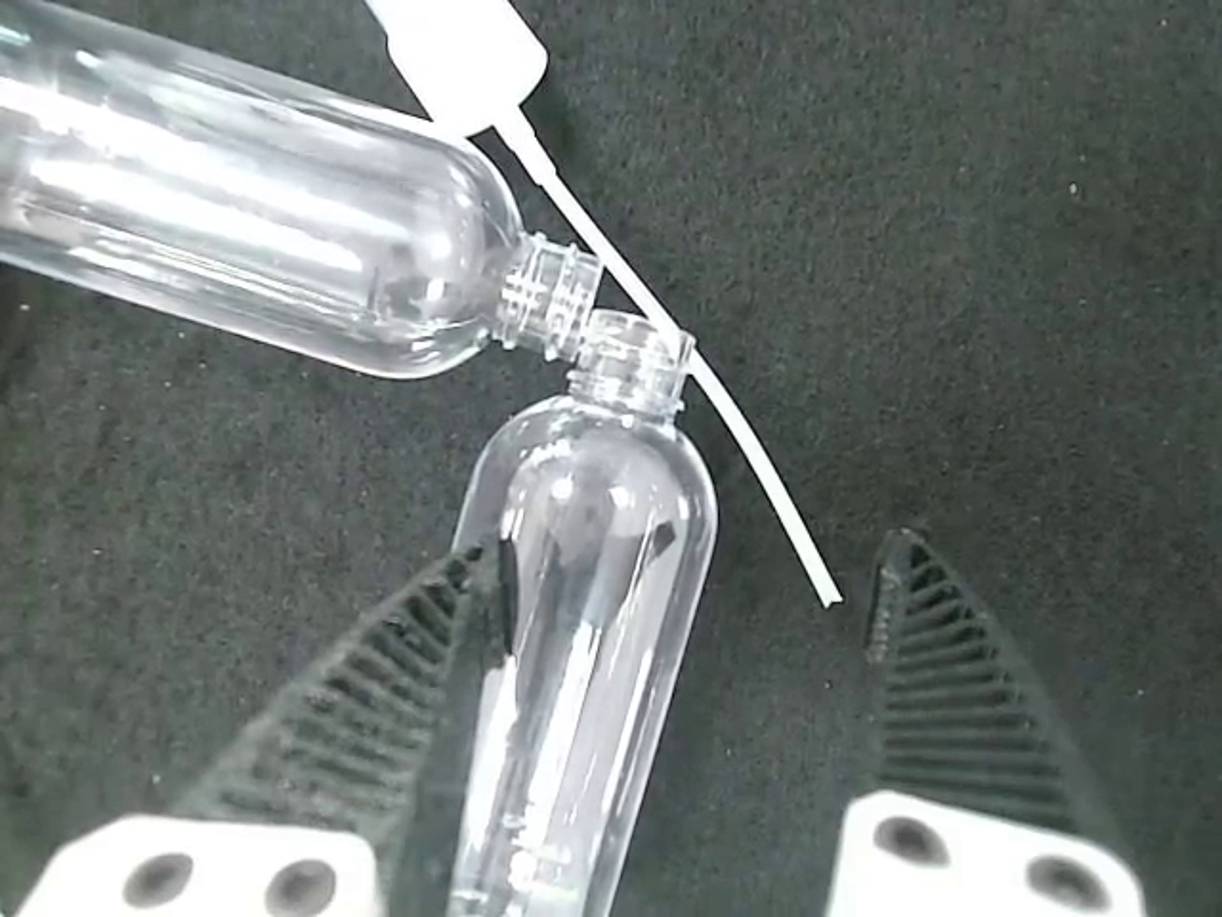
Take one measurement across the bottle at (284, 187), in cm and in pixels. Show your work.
True size: about 4.2 cm
Edge pixels: (239, 333), (316, 88)
Size in pixels = sqrt((316 - 239)^2 + (333 - 88)^2) = 257 px
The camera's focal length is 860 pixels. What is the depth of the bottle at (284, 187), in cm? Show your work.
Distance from the camera = focal length * true size / size in pixels = 860 * 4.2 / 257 = 14.1 cm
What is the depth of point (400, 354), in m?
0.145
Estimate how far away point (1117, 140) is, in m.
0.176
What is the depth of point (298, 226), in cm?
13.5
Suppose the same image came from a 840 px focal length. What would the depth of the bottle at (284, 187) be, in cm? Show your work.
Distance from the camera = focal length * true size / size in pixels = 840 * 4.2 / 257 = 13.7 cm
